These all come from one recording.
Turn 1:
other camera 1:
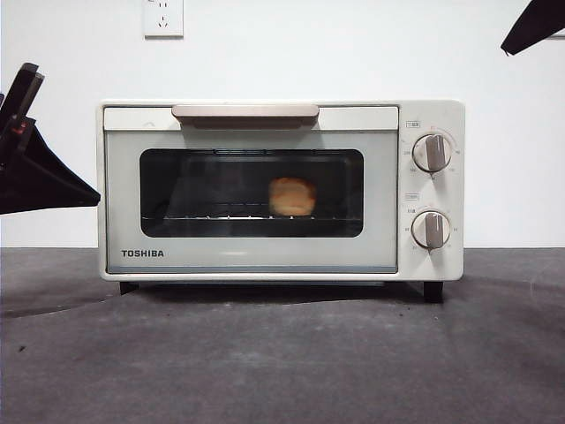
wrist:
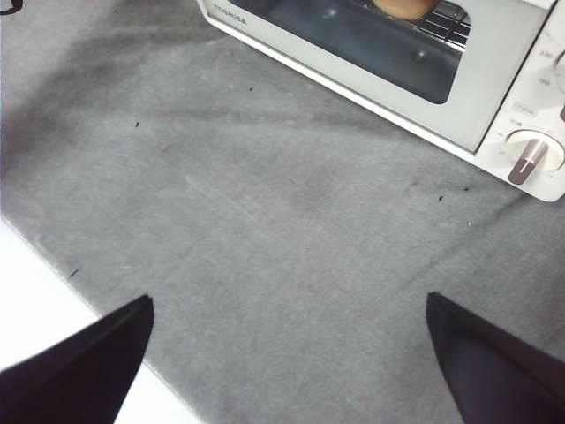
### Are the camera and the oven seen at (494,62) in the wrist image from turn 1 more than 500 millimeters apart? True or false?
False

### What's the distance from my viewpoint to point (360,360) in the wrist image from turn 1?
304 millimeters

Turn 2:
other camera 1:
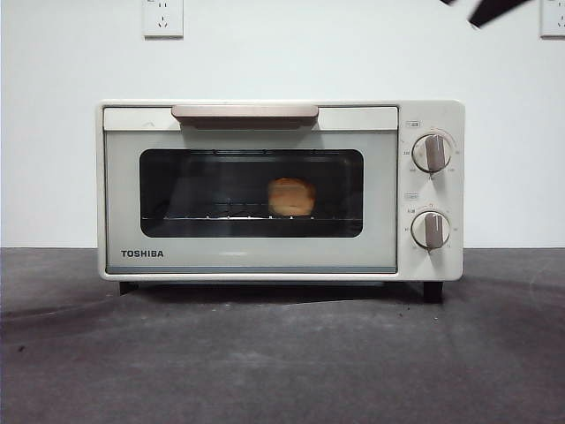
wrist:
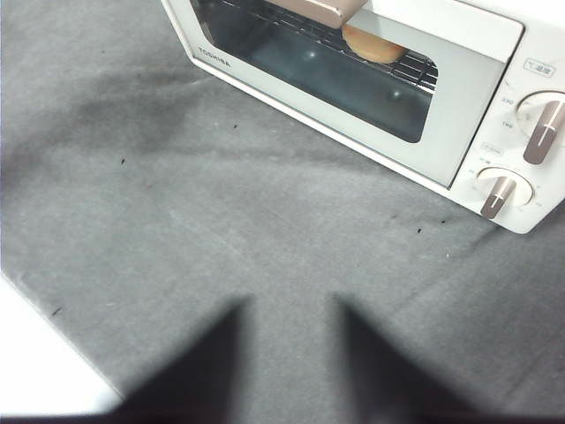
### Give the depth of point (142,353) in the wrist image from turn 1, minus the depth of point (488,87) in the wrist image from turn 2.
-102 millimeters

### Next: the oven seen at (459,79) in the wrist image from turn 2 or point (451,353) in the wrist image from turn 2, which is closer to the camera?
The oven seen at (459,79) in the wrist image from turn 2

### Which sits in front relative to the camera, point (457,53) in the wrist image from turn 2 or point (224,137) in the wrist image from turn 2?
Point (457,53) in the wrist image from turn 2

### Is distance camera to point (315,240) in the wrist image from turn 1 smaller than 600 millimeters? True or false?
True

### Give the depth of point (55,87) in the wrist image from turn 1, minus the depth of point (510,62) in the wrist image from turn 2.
256 millimeters

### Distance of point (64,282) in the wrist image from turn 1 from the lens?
365 millimeters

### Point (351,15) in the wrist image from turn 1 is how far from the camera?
382 millimeters

